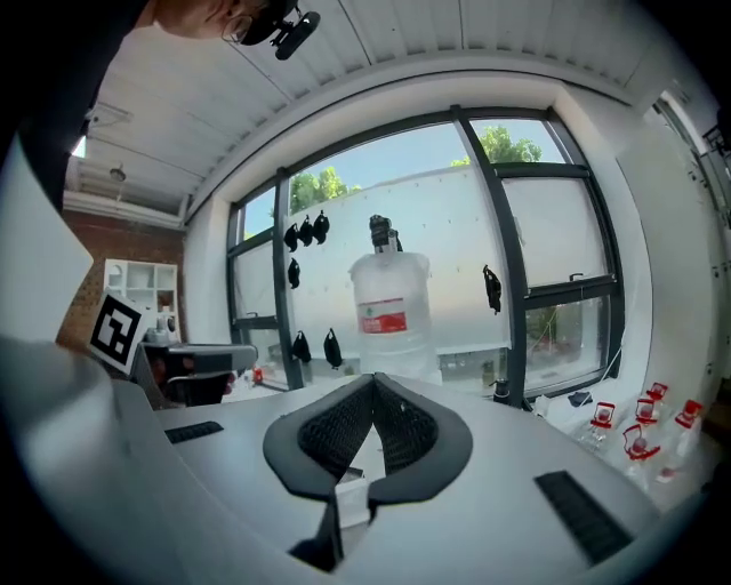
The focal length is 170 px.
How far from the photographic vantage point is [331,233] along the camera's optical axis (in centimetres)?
128.2

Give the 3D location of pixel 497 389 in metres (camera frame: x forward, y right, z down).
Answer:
(0.788, 0.696, 0.556)

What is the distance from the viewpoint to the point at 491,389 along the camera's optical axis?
910mm

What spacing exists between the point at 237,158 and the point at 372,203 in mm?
1517

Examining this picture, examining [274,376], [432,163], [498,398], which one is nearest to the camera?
[498,398]

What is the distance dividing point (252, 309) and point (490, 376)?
6.773ft

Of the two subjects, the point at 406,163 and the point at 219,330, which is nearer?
the point at 406,163

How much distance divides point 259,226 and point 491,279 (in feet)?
6.992

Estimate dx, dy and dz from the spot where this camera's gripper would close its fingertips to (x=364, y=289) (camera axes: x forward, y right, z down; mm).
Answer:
(439, -25, -59)

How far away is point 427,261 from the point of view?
0.586m

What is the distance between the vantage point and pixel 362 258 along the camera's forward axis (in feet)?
1.846

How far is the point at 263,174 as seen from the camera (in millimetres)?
1422

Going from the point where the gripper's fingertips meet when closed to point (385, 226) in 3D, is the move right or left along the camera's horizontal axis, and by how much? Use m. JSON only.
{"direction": "right", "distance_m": 0.045}

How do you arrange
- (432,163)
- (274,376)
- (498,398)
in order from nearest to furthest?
(498,398) < (432,163) < (274,376)

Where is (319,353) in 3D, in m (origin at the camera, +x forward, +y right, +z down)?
(1.307, -0.448, 0.498)

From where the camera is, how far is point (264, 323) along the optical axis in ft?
4.695

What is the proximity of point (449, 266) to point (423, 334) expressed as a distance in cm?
64.9

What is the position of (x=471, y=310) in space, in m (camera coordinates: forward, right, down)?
(0.967, 0.580, 0.112)

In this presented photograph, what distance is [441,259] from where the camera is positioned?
40.46 inches

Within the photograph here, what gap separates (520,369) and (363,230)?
1351mm

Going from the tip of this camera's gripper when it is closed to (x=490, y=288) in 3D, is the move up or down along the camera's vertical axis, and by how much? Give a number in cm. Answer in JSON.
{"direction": "up", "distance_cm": 7.1}

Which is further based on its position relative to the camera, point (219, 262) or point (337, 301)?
point (219, 262)

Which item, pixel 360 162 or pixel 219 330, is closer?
pixel 360 162

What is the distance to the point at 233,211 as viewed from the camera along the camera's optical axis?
169.3 centimetres

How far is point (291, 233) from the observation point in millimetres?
1363

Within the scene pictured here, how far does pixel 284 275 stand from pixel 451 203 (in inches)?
55.35

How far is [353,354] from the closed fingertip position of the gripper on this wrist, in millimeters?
1186
